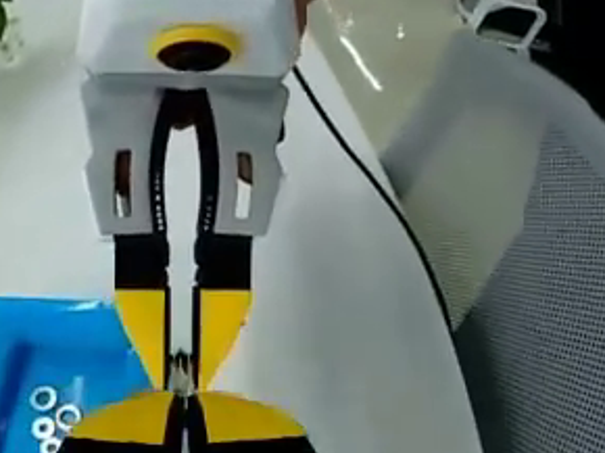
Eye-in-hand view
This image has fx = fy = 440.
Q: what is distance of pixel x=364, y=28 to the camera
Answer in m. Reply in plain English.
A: Pixel x=364, y=28 appears at a camera distance of 2.992 meters.
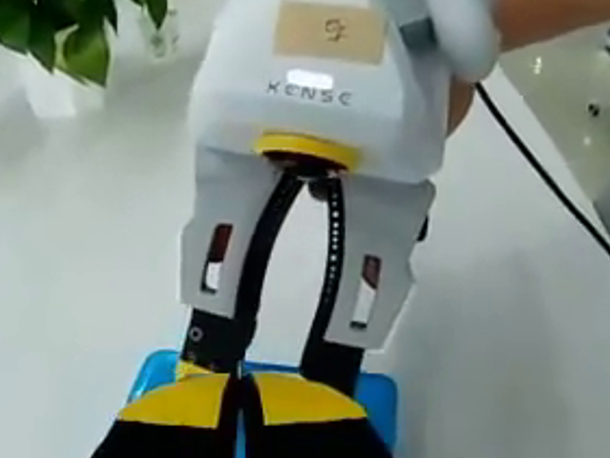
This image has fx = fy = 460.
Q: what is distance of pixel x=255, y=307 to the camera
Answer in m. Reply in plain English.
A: Pixel x=255, y=307 appears at a camera distance of 0.172 meters.
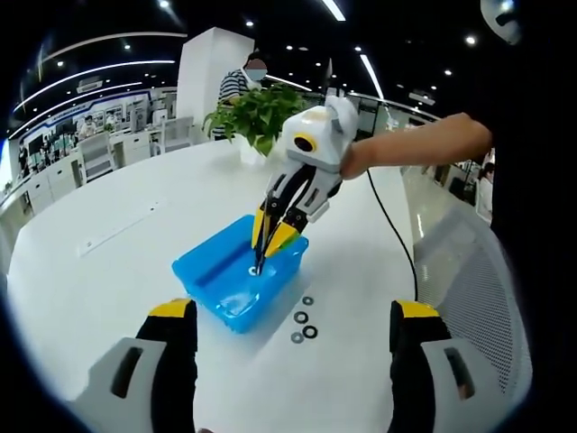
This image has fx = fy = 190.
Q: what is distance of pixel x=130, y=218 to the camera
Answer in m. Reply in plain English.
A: Pixel x=130, y=218 appears at a camera distance of 0.342 meters.
